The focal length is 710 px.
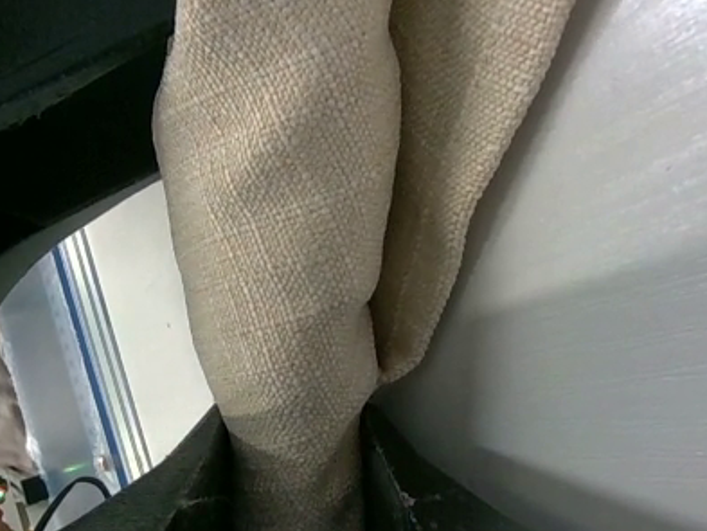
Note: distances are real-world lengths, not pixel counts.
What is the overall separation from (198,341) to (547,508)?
0.064 metres

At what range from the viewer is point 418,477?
105mm

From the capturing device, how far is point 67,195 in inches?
6.01

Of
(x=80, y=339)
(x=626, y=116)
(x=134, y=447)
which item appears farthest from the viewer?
(x=80, y=339)

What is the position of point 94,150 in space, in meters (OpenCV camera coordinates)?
(-0.056, -0.025, 0.151)

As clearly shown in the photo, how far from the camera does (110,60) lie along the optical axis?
0.338 ft

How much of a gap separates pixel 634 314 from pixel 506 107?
1.25 inches

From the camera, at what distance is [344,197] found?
0.339ft

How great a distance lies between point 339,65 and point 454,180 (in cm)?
2.5

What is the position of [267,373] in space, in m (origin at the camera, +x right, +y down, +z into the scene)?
(-0.014, 0.017, 0.111)

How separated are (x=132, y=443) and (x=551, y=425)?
28.6cm

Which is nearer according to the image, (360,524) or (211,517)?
(211,517)

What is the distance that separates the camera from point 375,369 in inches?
4.89

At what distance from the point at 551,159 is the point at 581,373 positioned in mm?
30

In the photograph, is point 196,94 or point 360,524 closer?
point 196,94

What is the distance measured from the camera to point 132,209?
26.5cm

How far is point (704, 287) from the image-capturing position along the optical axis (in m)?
0.082

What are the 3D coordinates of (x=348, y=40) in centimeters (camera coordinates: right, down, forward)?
(-0.1, -3.0, 9.7)

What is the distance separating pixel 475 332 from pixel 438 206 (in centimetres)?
2.2

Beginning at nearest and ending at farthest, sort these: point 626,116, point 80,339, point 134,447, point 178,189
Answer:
1. point 626,116
2. point 178,189
3. point 134,447
4. point 80,339

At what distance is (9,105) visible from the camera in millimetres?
102

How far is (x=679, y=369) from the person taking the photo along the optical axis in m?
0.087

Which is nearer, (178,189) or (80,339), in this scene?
(178,189)
